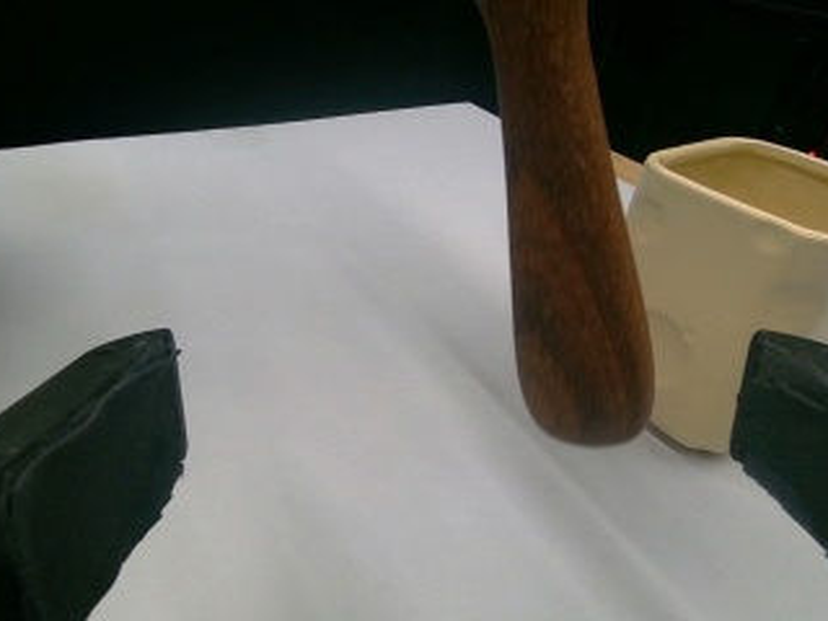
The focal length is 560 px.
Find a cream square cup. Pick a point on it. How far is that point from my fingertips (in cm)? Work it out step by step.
Where the fingertips would meet: at (451, 353), depth: about 11.2 cm
Cream square cup: at (754, 272), depth: about 18.8 cm
Ahead = object depth - fingertip depth = 18.8 - 11.2 = 7.6 cm
Right of the fingertips: about 10.8 cm
Down from the fingertips: about -2.1 cm
Straight-line distance = sqrt(ahead^2 + right^2 + down^2) = sqrt(7.6^2 + 10.8^2 + (-2.1)^2) = 13.4 cm
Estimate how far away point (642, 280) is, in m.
0.227
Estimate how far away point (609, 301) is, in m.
0.120
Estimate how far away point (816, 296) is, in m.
0.185
